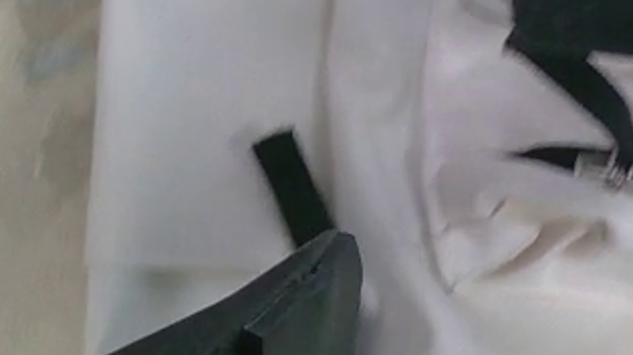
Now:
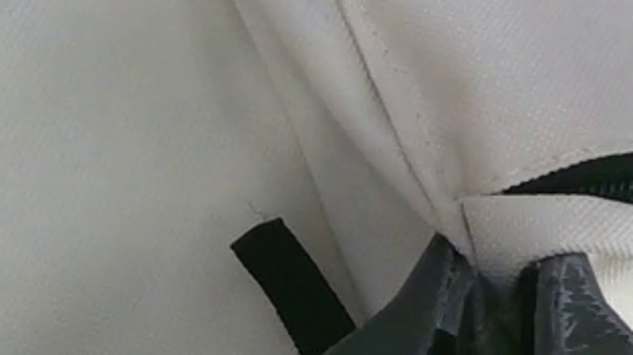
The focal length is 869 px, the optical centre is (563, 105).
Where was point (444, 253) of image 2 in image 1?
moved
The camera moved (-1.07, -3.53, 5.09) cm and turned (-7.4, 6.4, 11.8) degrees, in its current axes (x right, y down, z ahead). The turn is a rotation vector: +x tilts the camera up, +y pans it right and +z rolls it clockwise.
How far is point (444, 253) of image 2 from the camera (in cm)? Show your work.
Match in image 1: it moved, so can't triangulate
Depth ~ 12.8 cm
